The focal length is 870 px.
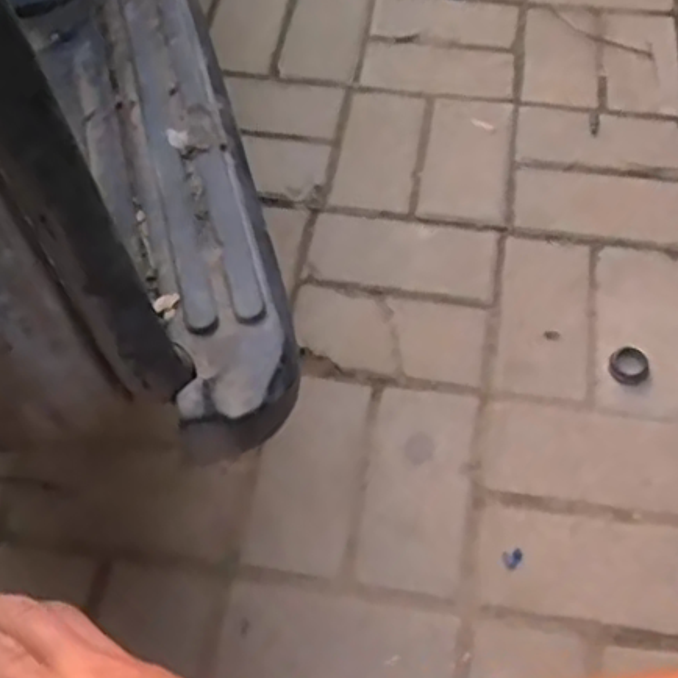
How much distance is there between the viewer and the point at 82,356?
433 millimetres

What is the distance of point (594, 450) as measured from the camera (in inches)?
30.85

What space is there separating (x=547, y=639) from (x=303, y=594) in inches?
7.75

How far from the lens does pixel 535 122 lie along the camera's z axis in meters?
1.006

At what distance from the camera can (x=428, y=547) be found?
2.434 ft

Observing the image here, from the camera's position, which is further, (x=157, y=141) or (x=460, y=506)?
(x=460, y=506)

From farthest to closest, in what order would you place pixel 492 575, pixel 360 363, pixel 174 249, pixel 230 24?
pixel 230 24, pixel 360 363, pixel 492 575, pixel 174 249

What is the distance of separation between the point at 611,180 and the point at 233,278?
567 mm

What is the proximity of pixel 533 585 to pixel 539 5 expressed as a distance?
772 millimetres

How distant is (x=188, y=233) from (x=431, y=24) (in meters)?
0.633

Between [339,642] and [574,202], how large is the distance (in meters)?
0.538

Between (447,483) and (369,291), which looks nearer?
(447,483)

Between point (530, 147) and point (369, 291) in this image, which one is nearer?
point (369, 291)

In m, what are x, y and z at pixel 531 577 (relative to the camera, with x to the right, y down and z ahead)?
(0.160, 0.197, 0.727)

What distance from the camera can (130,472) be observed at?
2.576 ft

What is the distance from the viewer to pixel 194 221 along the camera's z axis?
582mm

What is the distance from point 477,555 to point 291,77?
0.598m

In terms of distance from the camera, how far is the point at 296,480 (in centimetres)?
77.8

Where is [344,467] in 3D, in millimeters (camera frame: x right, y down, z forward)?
(5, 115, 785)

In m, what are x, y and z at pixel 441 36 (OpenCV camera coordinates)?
(0.127, -0.376, 1.070)

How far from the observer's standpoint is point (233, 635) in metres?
0.700

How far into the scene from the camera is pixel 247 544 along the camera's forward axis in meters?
0.747

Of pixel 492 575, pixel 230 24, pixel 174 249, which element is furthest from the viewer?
pixel 230 24
